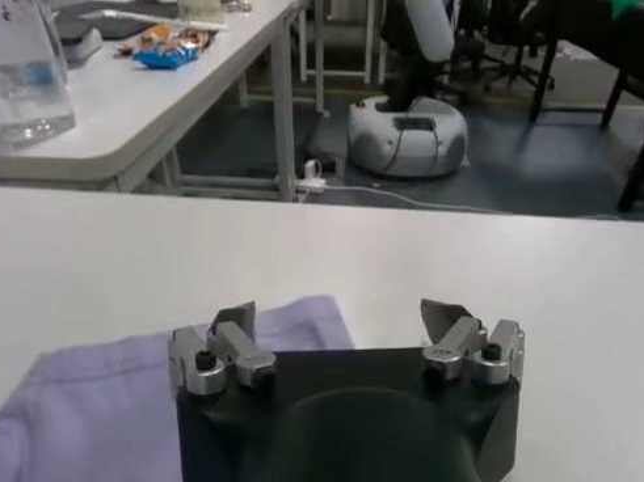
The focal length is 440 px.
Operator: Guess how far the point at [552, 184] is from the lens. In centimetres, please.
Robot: 203.0 centimetres
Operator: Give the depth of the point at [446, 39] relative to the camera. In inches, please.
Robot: 69.7 inches
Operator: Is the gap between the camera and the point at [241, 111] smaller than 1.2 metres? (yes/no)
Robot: No
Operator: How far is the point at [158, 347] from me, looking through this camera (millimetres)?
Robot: 226 millimetres
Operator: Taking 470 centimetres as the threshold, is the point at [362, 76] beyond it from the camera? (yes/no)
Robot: No
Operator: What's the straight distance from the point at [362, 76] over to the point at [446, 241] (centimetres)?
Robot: 331.0 centimetres
